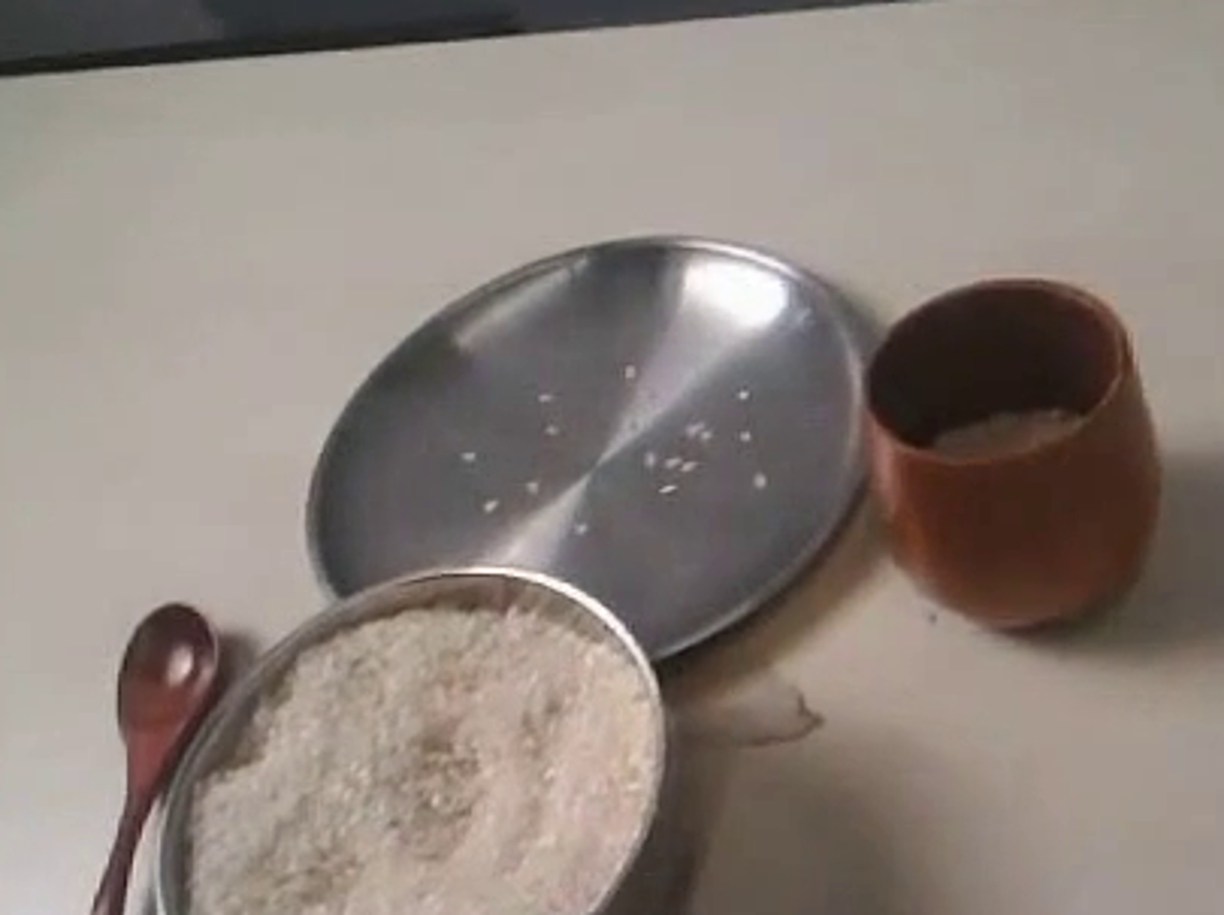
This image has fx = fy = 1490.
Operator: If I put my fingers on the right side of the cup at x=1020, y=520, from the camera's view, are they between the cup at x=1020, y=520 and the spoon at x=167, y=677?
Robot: No
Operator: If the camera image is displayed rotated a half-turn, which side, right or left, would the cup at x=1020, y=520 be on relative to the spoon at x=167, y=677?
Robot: Left
